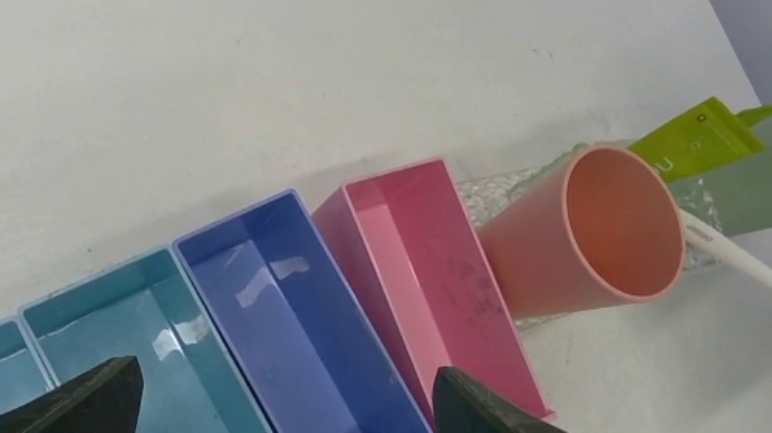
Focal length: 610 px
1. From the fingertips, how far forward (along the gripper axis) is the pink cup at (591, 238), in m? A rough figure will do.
0.19
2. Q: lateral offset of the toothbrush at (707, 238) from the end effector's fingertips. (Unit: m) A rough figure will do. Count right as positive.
+0.27
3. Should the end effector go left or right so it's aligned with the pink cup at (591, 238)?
right
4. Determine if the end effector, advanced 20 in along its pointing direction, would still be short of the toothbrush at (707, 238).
Nope.
